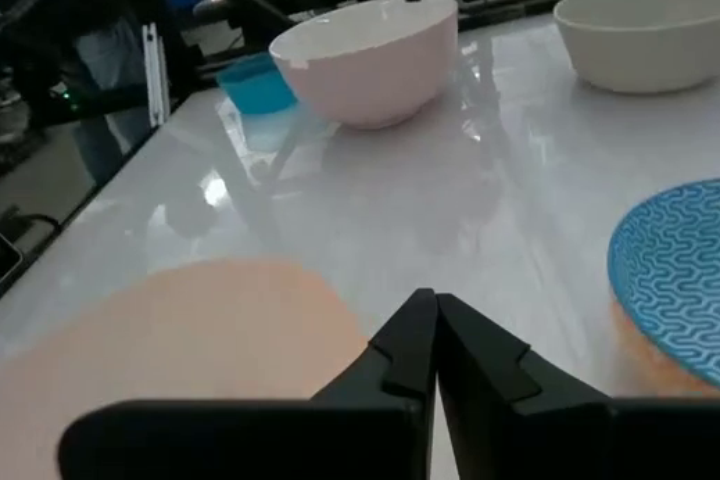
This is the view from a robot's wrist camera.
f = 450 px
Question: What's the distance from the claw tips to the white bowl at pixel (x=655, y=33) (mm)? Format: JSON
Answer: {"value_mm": 358}

